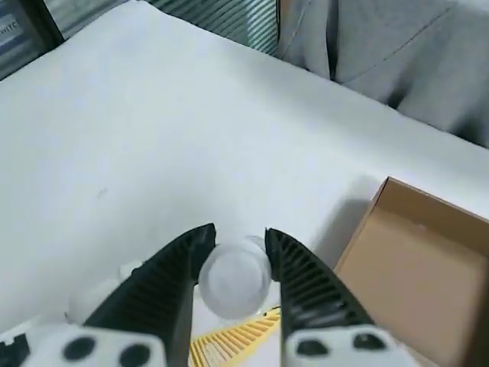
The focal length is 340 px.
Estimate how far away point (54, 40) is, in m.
0.599
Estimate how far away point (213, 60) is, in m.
0.560
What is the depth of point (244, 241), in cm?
12.0
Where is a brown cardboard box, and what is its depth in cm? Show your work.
Pixel: (413, 263)
Edges: (401, 341), (461, 209)
Apparent size = √((461 - 401)² + (341 - 209)²) = 145 px
Actual size ≈ 14.2 cm
Depth = focal length · actual size / apparent size = 340 · 14.2 / 145 = 33.3 cm
